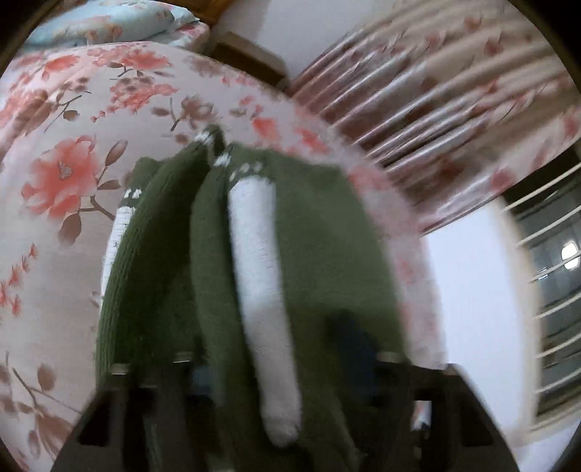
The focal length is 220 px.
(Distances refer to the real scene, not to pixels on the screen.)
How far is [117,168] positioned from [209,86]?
0.19 meters

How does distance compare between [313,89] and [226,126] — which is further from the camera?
[313,89]

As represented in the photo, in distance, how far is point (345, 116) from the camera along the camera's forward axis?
2.476 ft

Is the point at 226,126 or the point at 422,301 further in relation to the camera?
the point at 422,301

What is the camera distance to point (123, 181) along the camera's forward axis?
12.9 cm

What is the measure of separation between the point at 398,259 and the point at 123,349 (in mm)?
430

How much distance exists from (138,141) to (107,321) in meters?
0.15

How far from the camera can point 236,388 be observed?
78 millimetres

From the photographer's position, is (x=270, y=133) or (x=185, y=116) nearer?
(x=185, y=116)

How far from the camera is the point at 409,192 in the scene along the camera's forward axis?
658 mm

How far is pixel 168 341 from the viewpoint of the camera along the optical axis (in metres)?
0.10

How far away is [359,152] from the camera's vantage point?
1.562ft

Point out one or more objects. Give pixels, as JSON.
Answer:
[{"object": "green knitted garment", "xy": [319, 236]}, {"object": "floral pleated curtain", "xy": [454, 90]}, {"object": "barred window", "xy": [544, 272]}, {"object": "floral bed cover", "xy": [65, 120]}]

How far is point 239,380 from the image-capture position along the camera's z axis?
8.1 cm

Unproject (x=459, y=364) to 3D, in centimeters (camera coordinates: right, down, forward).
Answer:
(46.9, 29.9, 41.0)

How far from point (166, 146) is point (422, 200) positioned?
2.352 feet

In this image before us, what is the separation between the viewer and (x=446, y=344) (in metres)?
0.47

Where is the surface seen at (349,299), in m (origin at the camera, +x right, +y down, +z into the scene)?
(0.039, 0.028, 0.133)
